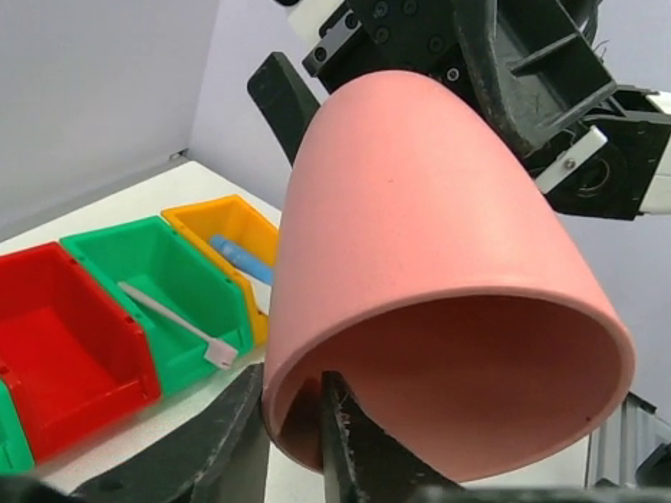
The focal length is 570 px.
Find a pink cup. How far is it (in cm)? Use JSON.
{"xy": [433, 280], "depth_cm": 9.6}
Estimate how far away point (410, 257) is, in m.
0.10
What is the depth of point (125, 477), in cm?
7.6
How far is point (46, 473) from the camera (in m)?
0.45
